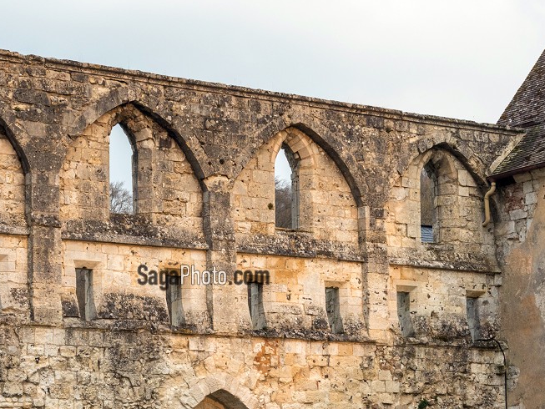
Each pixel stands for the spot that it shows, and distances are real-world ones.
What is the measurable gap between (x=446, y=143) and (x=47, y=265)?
7.67m

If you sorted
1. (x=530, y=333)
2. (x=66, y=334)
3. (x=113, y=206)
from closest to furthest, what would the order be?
(x=66, y=334) → (x=530, y=333) → (x=113, y=206)

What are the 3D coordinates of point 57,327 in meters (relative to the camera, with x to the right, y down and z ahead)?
(-2.96, 1.69, 20.97)

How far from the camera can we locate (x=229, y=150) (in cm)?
2320

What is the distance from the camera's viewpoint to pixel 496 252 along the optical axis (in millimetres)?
26031

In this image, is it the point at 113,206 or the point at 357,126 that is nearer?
the point at 357,126

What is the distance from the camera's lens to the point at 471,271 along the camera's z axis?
84.0ft

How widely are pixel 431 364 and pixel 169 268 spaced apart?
4.91 m

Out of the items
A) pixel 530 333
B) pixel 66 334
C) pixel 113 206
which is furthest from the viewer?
pixel 113 206

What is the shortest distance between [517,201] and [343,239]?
3326 millimetres

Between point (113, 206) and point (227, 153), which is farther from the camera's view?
point (113, 206)

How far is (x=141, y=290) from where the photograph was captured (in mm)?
22060

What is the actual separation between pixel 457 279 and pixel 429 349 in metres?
1.44

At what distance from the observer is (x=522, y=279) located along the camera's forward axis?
25.5 m

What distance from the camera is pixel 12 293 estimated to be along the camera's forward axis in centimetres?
2086

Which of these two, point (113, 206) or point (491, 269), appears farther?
point (113, 206)

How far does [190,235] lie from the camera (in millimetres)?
22722

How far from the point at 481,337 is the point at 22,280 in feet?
27.5

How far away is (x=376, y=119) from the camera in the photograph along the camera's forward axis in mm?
24849

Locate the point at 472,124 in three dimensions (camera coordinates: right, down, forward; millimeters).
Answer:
(3324, -1319, 25831)

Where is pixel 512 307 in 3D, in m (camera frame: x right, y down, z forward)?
(3.97, 1.71, 25.59)

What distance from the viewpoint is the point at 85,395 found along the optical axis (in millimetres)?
21069

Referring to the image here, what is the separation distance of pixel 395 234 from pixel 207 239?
360cm
